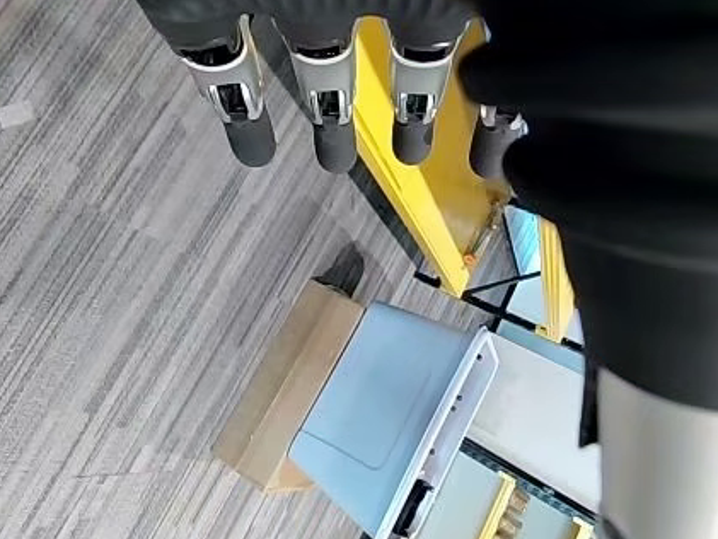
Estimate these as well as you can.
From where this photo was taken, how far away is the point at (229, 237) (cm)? around 84.2 cm
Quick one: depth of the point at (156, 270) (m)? around 0.753 m
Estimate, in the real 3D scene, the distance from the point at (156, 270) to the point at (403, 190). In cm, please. around 39.9 cm
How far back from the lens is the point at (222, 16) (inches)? around 3.6 in
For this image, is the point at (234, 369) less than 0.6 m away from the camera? no
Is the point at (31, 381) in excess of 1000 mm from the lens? no
